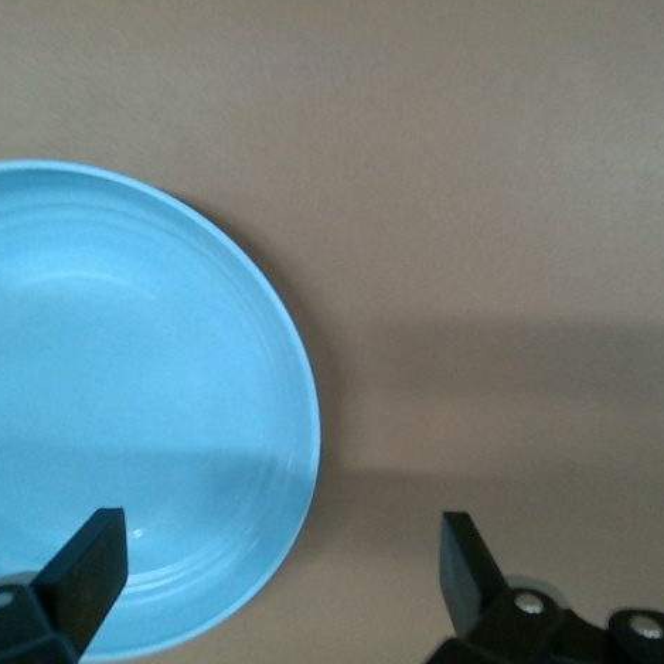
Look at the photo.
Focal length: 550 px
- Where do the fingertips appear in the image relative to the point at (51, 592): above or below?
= above
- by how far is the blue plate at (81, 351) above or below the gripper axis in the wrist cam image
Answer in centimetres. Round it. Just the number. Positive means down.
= -4
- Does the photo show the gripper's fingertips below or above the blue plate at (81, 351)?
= below
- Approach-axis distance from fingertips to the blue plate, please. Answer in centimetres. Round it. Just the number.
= 6
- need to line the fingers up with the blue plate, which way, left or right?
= left
